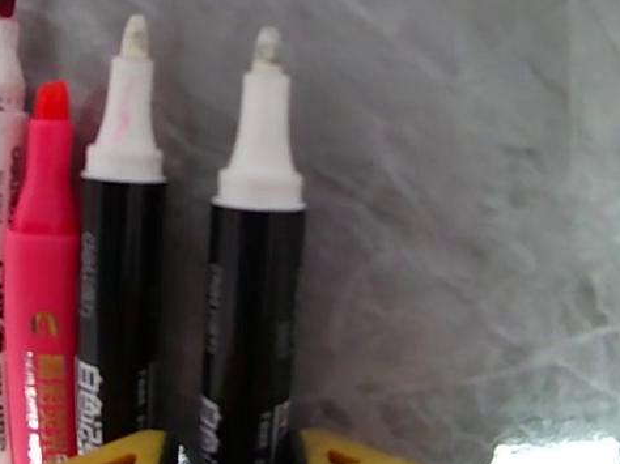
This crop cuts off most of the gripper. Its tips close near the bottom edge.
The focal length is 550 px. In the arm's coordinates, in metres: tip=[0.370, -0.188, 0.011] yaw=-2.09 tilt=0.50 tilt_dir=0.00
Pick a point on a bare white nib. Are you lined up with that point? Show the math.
Bare white nib: at (136, 32)
Spot straight below the gripper: (249, 451)
Gap right in the picture ≈ -0.020 m
Gap up in the picture ≈ 0.074 m
Picture right, in the arm's axes = (cos(yaw), sin(yaw)) = (cos(-2.09), sin(-2.09)) = (-0.496, -0.868)
Picture up, in the arm's axes = (-sin(yaw), cos(yaw)) = (0.868, -0.496)
Move = gap right × picture right + gap up × picture up = -0.020 × (-0.496, -0.868) + 0.074 × (0.868, -0.496) = (0.074, -0.019) m
Goal = tip + move = (0.370, -0.188) + (0.074, -0.019) = (0.444, -0.207) m
Length of the move = √(0.074² + (-0.019)²) = 0.076 m
Lined up (within 0.02 m)? 0.076 ≥ 0.02, so no
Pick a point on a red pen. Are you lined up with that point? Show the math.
Red pen: at (42, 242)
Spot straight below the gripper: (249, 451)
Gap right in the picture ≈ -0.034 m
Gap up in the picture ≈ 0.038 m
Picture right, in the arm's axes = (cos(yaw), sin(yaw)) = (cos(-2.09), sin(-2.09)) = (-0.496, -0.868)
Picture up, in the arm's axes = (-sin(yaw), cos(yaw)) = (0.868, -0.496)
Move = gap right × picture right + gap up × picture up = -0.034 × (-0.496, -0.868) + 0.038 × (0.868, -0.496) = (0.050, 0.011) m
Goal = tip + move = (0.370, -0.188) + (0.050, 0.011) = (0.420, -0.177) m
Length of the move = √(0.050² + 0.011²) = 0.051 m
Lined up (within 0.02 m)? 0.051 ≥ 0.02, so no
